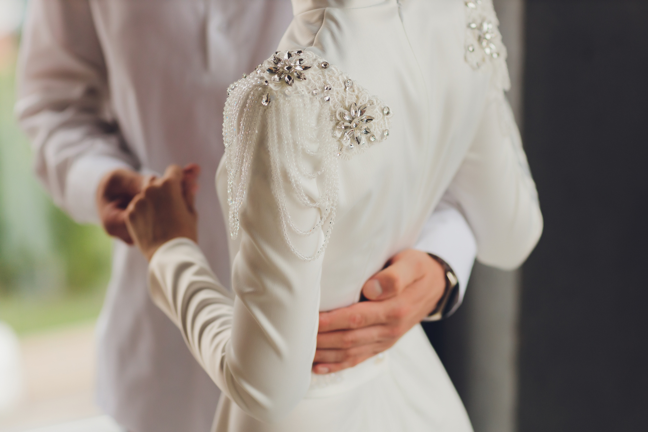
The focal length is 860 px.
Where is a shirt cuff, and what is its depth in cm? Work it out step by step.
Position in the image: (450, 243)
Edge pixels: (437, 208), (461, 303)
Span in pixels = √((461 - 437)² + (303 - 208)²) = 98 px
Actual span ≈ 11.4 cm
Distance from the camera = focal length · actual span / span in pixels = 860 · 11.4 / 98 = 100.0 cm
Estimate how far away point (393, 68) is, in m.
0.794
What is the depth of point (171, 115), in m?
1.172
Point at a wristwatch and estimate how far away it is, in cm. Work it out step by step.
Position in the image: (447, 292)
Edge pixels: (442, 319), (447, 263)
Span in pixels = √((447 - 442)² + (319 - 263)²) = 56 px
Actual span ≈ 6.4 cm
Distance from the camera = focal length · actual span / span in pixels = 860 · 6.4 / 56 = 98.3 cm
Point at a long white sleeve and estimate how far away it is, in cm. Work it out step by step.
Position in the image: (260, 305)
Edge pixels: (256, 418), (260, 134)
Span in pixels = √((260 - 256)² + (418 - 134)²) = 284 px
Actual span ≈ 25.7 cm
Distance from the camera = focal length · actual span / span in pixels = 860 · 25.7 / 284 = 77.8 cm
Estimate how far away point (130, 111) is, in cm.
120.8
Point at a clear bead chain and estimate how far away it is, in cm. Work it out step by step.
Position in the image: (297, 135)
Edge pixels: (291, 250), (310, 52)
Span in pixels = √((310 - 291)² + (250 - 52)²) = 199 px
Actual span ≈ 17.2 cm
Distance from the camera = focal length · actual span / span in pixels = 860 · 17.2 / 199 = 74.3 cm
